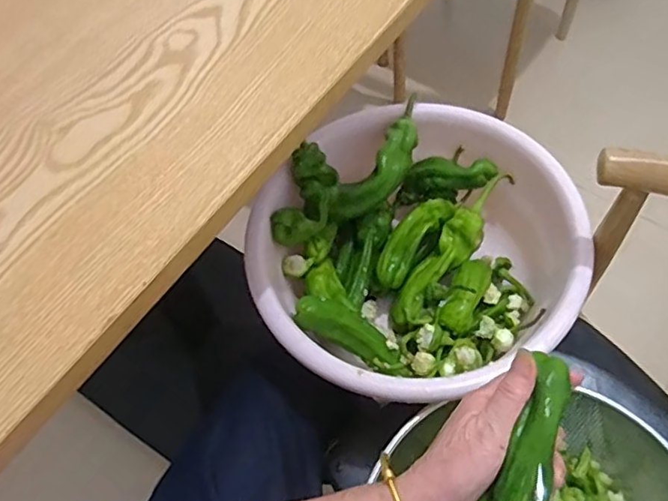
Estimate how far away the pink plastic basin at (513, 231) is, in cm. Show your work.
Opposite edges: (244, 252), (592, 252)
True size: about 38.3 cm
Size in pixels = 592 - 244 = 348 px
Focal length: about 590 px
Depth = focal length * true size / size in pixels = 590 * 38.3 / 348 = 64.9 cm
